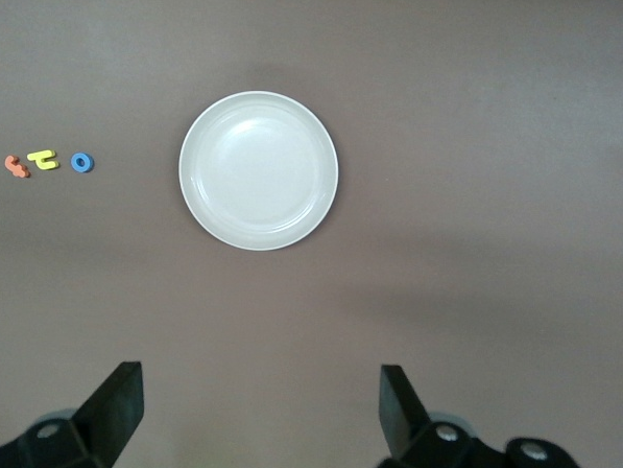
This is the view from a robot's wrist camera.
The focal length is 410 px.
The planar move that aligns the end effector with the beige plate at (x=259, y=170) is 2.7 cm to the left and 8.9 cm up.
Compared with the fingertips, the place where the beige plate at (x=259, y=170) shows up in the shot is higher.
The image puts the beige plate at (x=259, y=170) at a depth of 52.2 cm.
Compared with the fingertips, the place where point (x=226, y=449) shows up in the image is lower.
